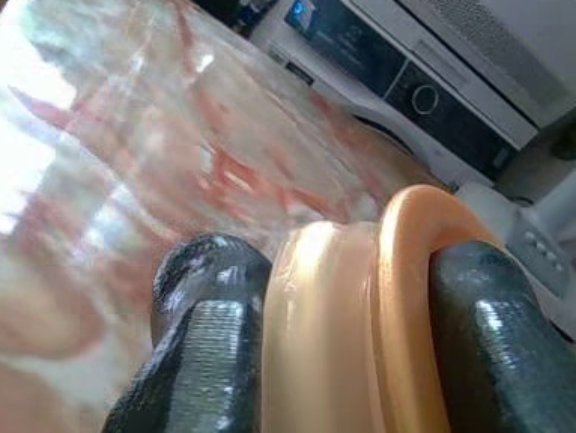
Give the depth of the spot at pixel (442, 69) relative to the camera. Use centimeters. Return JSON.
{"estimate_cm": 105.7}
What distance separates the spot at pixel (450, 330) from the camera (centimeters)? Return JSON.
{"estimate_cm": 7.5}
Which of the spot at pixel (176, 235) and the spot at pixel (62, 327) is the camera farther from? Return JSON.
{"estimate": "spot at pixel (176, 235)"}
